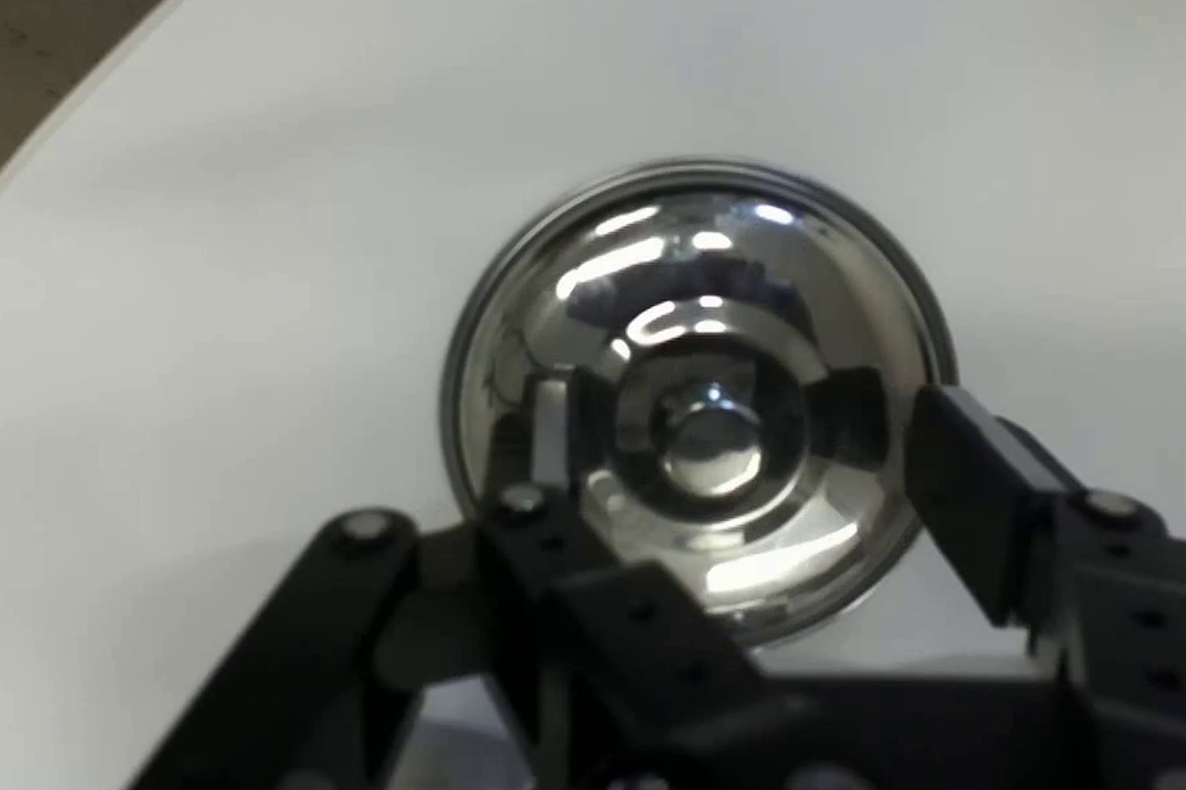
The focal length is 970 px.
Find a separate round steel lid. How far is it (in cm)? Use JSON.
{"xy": [702, 329], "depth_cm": 17.7}
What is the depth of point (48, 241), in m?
0.186
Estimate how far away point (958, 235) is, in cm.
18.0
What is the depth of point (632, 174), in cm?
18.1
